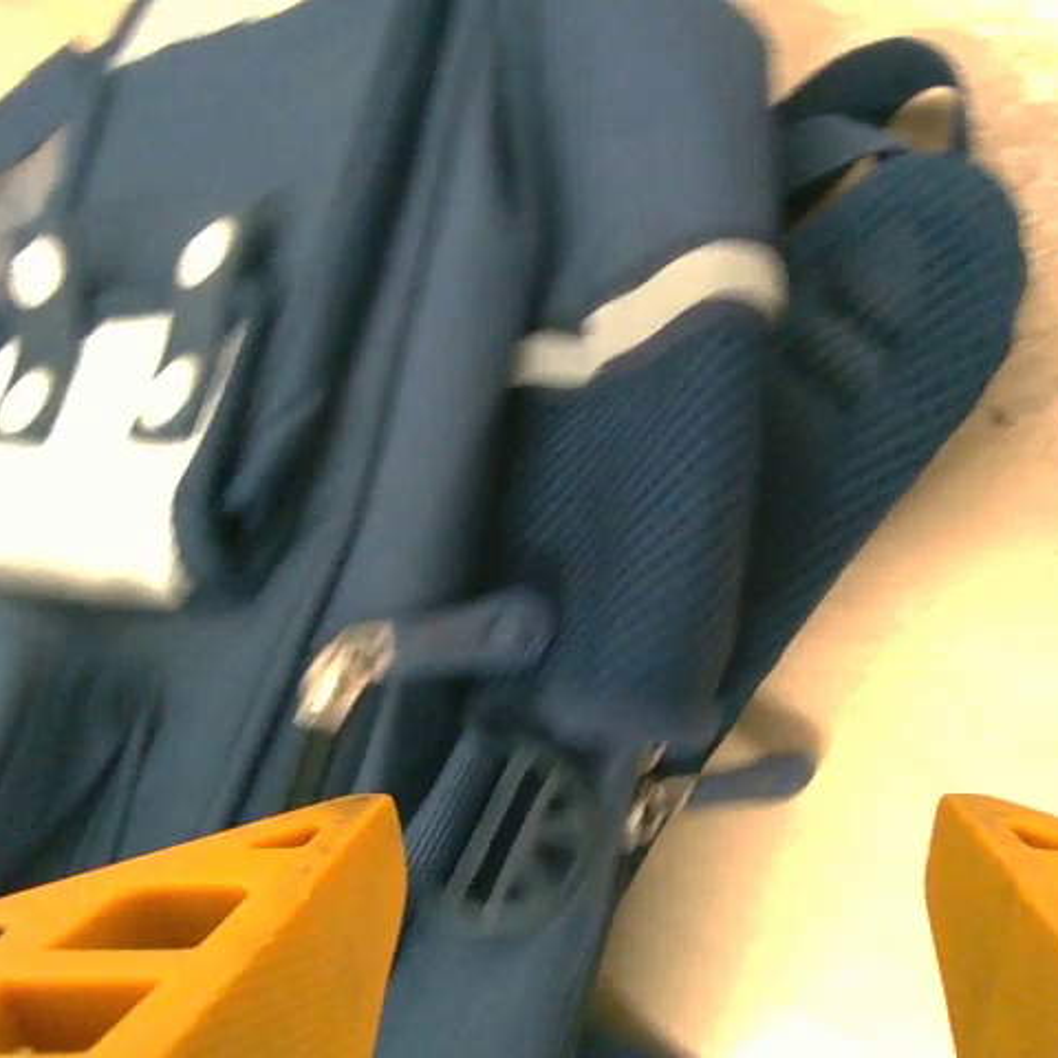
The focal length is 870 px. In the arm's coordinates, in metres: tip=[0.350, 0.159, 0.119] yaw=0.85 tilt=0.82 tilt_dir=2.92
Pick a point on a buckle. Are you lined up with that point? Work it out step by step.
Buckle: at (510, 836)
Spot straight below the gripper: (899, 783)
Offset right in the image ≈ -0.050 m
Offset up in the image ≈ -0.007 m
Image right, in the arm's axes = (cos(yaw), sin(yaw)) = (cos(0.85), sin(0.85)) = (0.660, 0.751)
Image up, in the arm's axes = (-sin(yaw), cos(yaw)) = (-0.751, 0.660)
Move = offset right * image right + offset up * image up = -0.050 * (0.660, 0.751) + (-0.007) * (-0.751, 0.660) = (-0.028, -0.042) m
Goal = tip + move = (0.350, 0.159) + (-0.028, -0.042) = (0.322, 0.117) m
Distance to move = sqrt((-0.028)^2 + (-0.042)^2) = 0.050 m
Lined up (within 0.02 m)? 0.050 >= 0.02, so no
